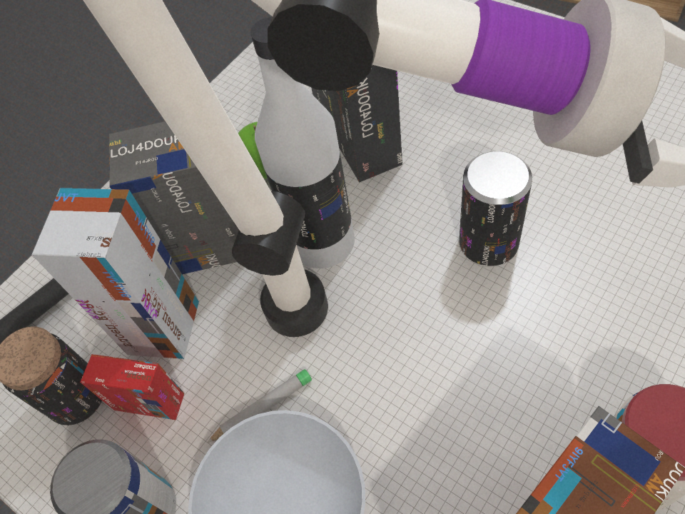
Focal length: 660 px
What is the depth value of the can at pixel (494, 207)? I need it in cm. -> Looks like 63.5 centimetres.
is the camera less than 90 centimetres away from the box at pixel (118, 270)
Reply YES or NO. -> YES
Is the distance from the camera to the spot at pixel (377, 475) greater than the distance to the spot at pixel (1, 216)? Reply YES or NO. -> NO
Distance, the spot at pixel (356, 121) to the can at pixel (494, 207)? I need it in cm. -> Roughly 18.8 centimetres.
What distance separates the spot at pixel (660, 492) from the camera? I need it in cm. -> Estimated at 39.0 centimetres.
